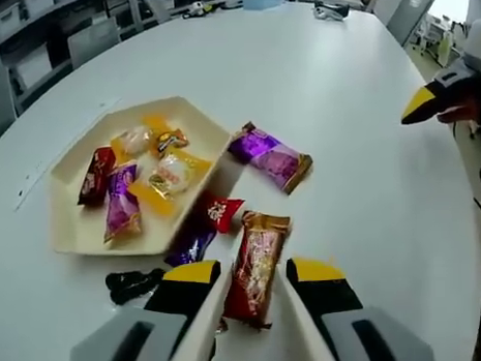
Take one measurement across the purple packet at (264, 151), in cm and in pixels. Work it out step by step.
Physical span ≈ 7.6 cm
Opposite edges: (239, 133), (302, 177)
Span in pixels = √((302 − 239)² + (177 − 133)²) = 77 px
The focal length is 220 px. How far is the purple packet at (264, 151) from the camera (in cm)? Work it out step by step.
Depth = focal length × physical span ÷ span in pixels = 220 × 7.6 ÷ 77 = 21.7 cm
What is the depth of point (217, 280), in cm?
8.7
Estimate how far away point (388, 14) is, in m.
3.347
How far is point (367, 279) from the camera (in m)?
0.128
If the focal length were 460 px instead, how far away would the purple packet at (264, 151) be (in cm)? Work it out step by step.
Depth = focal length × physical span ÷ span in pixels = 460 × 7.6 ÷ 77 = 45.4 cm
